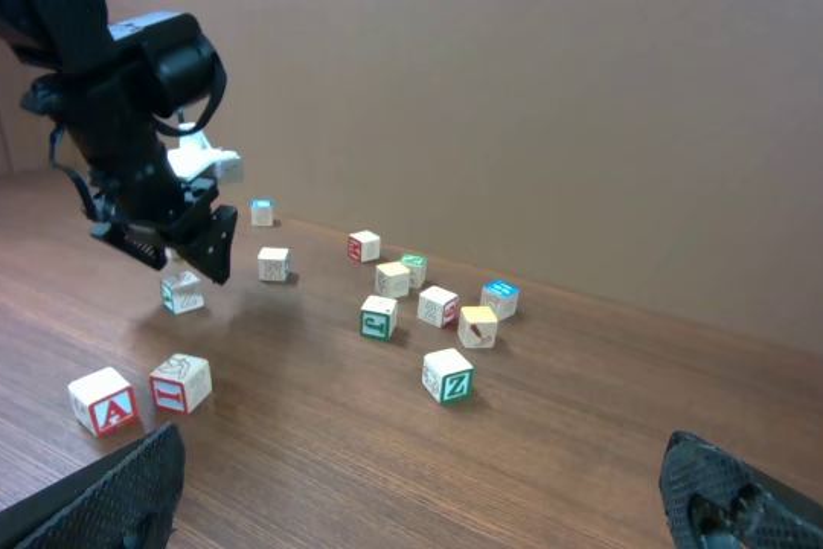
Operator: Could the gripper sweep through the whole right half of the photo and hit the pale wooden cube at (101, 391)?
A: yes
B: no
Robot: B
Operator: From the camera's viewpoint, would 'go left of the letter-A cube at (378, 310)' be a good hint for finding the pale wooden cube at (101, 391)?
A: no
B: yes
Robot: B
